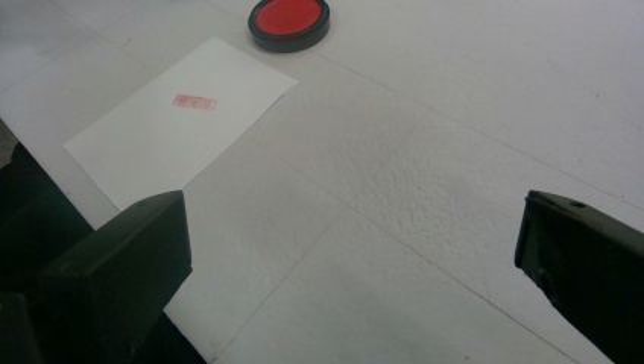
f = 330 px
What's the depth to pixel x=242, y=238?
19.0cm
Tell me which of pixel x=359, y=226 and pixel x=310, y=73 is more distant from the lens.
pixel x=310, y=73
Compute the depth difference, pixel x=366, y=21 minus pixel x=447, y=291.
11.4cm
